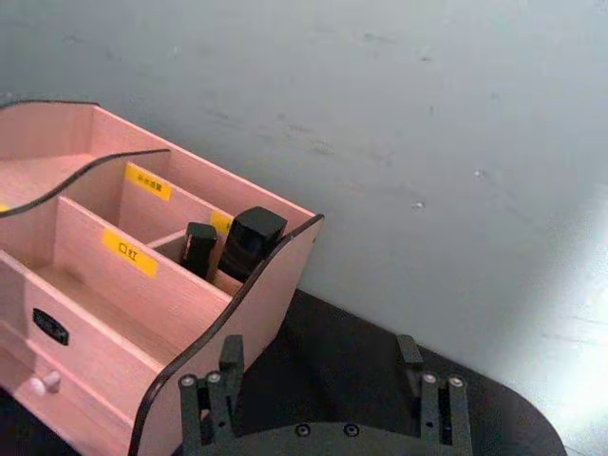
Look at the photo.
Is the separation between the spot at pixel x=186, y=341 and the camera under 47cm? Yes
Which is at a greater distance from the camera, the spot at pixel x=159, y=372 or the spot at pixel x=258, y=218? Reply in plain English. From the camera's viewpoint, the farther of the spot at pixel x=159, y=372 and the spot at pixel x=258, y=218 is the spot at pixel x=258, y=218.
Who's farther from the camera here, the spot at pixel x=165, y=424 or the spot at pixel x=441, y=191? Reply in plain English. In this photo, of the spot at pixel x=165, y=424 and the spot at pixel x=441, y=191, the more distant one is the spot at pixel x=441, y=191.
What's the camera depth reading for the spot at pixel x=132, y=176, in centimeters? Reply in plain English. The spot at pixel x=132, y=176 sits 31.8cm from the camera.
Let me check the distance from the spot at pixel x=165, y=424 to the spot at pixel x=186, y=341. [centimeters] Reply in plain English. Straight-line distance, the spot at pixel x=165, y=424 to the spot at pixel x=186, y=341: 5.8cm.
